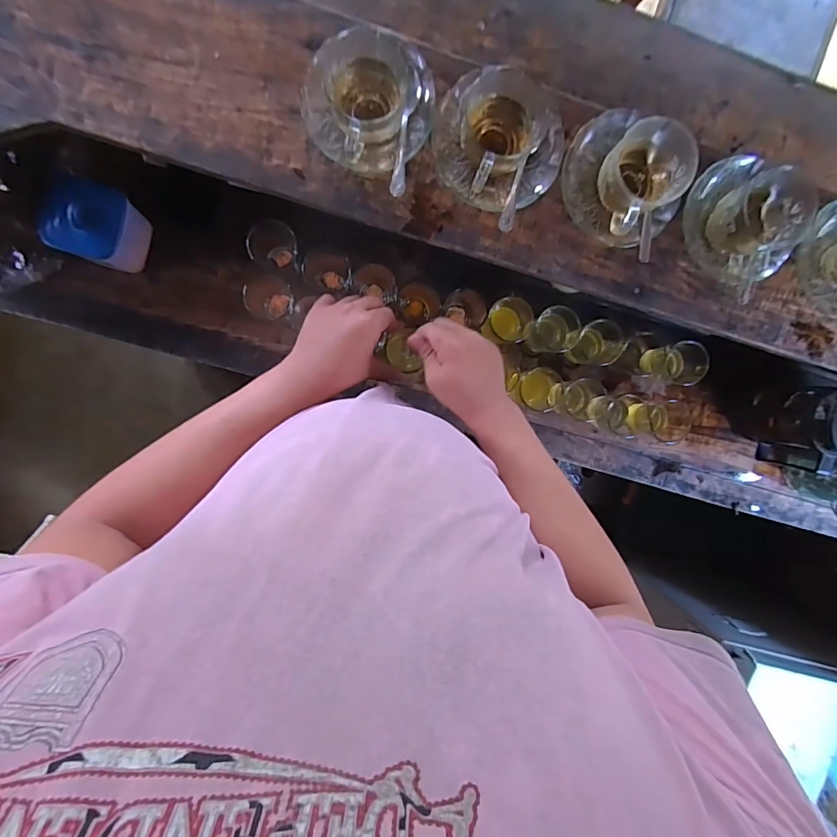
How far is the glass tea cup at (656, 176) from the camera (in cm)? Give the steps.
Edge pixels: (600, 199), (693, 135)
True span ≈ 12.0 cm
Span in the image = √((693 - 600)² + (199 - 135)²) = 113 px
Focal length ≈ 450 px
Depth = focal length · true span / span in the image = 450 · 12.0 / 113 = 47.8 cm
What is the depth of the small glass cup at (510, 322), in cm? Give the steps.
Edge pixels: (486, 319), (533, 319)
True span ≈ 6.9 cm
Span in the image = 533 - 486 = 47 px
Depth = focal length · true span / span in the image = 450 · 6.9 / 47 = 66.1 cm
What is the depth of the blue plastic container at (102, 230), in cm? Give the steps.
Edge pixels: (41, 204), (151, 241)
True span ≈ 14.7 cm
Span in the image = √((151 - 41)² + (241 - 204)²) = 116 px
Depth = focal length · true span / span in the image = 450 · 14.7 / 116 = 57.0 cm
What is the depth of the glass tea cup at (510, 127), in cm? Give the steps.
Edge pixels: (504, 65), (504, 173)
True span ≈ 11.4 cm
Span in the image = 173 - 65 = 108 px
Depth = focal length · true span / span in the image = 450 · 11.4 / 108 = 47.5 cm
